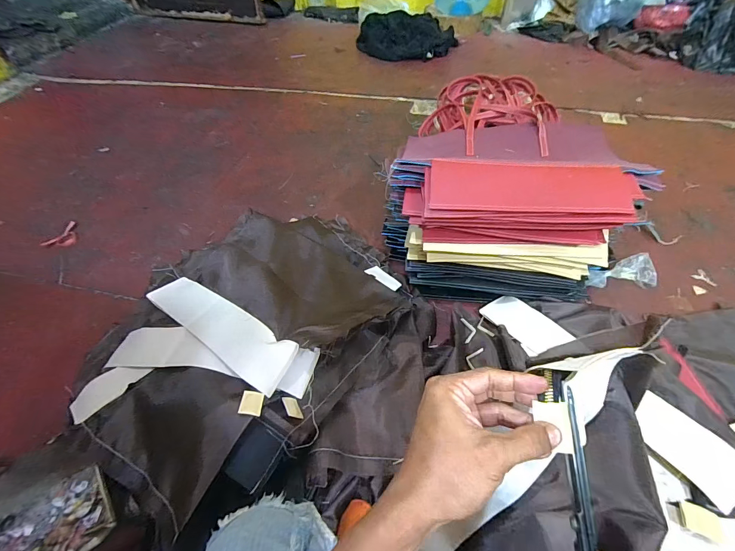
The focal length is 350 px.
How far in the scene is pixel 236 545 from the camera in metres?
0.295

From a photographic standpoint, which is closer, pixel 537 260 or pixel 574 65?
pixel 537 260

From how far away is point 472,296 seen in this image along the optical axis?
2.328ft

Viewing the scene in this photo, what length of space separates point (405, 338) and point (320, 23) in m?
2.070

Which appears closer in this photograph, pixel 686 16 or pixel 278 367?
pixel 278 367

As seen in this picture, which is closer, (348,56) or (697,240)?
(697,240)

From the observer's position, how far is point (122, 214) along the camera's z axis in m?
0.943

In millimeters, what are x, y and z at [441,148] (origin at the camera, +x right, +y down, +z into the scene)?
(162, -277, 762)

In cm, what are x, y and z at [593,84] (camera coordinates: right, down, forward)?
(90.5, -76.4, 140.3)

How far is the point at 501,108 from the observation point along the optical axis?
83.8cm

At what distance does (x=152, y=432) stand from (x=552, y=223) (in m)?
0.662

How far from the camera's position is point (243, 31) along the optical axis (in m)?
1.985

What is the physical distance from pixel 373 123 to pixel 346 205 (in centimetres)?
44.3

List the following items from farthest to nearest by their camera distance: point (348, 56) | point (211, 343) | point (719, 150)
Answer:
point (348, 56), point (719, 150), point (211, 343)

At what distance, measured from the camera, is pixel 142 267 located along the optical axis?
2.672 ft

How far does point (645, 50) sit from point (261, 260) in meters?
2.079

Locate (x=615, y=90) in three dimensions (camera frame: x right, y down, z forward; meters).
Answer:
(0.955, -0.712, 1.346)

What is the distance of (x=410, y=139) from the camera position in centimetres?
79.7

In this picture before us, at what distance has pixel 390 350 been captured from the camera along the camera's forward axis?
1.894 ft

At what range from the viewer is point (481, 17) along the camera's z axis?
1.952m

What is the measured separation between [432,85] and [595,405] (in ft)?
4.623

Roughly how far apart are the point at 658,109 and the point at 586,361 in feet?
4.848

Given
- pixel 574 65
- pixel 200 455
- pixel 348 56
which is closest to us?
pixel 200 455
